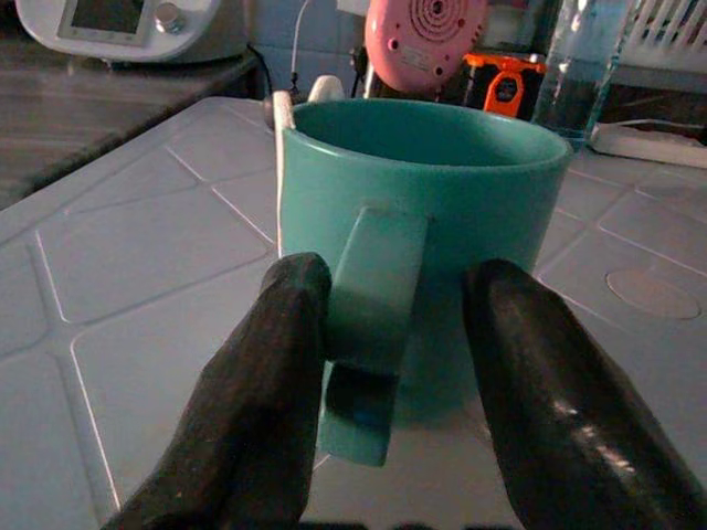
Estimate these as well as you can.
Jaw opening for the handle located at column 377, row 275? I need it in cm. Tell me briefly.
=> Looks like 1.4 cm.
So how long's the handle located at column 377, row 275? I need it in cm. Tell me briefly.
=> Looks like 5.2 cm.
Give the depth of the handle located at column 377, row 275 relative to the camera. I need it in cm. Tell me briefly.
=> Approximately 8.5 cm.
